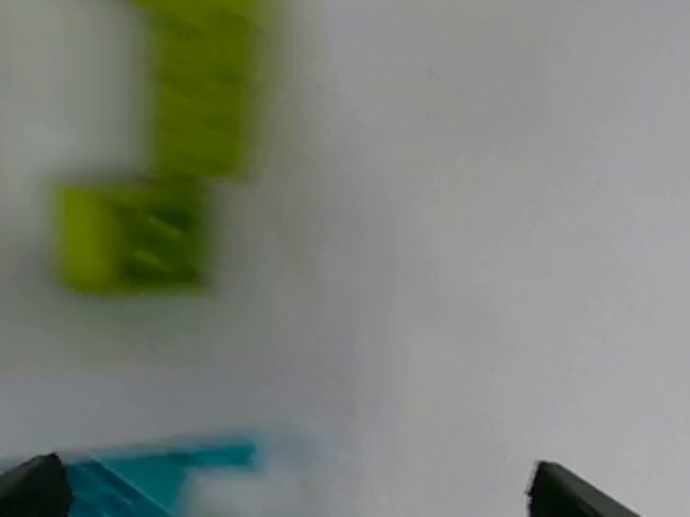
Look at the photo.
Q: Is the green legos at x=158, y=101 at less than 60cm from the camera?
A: Yes.
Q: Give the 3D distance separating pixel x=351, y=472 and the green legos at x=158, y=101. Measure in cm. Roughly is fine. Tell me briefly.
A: That's roughly 16cm.
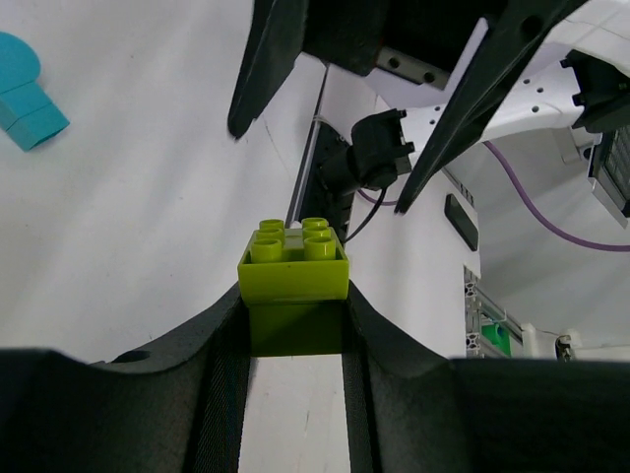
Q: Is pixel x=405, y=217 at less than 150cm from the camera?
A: Yes.
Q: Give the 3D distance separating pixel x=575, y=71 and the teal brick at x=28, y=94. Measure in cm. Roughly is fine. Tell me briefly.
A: That's roughly 52cm.
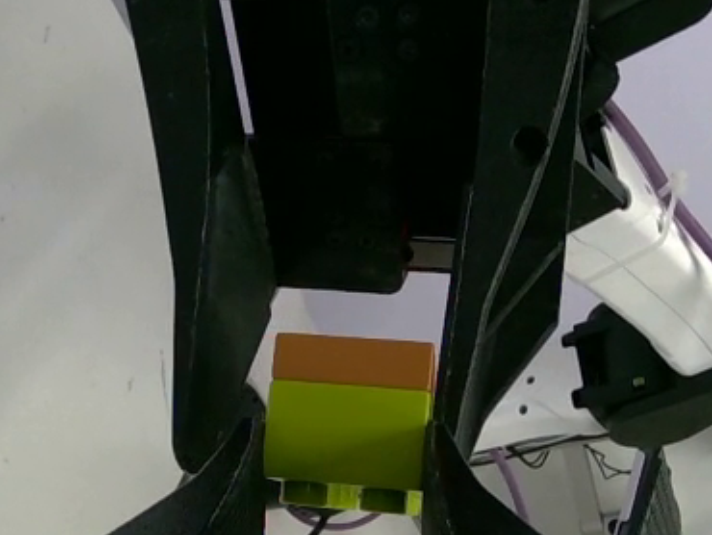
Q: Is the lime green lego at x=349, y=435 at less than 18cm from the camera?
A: Yes.
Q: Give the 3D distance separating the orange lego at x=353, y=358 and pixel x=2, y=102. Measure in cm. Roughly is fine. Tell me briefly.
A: That's roughly 50cm.
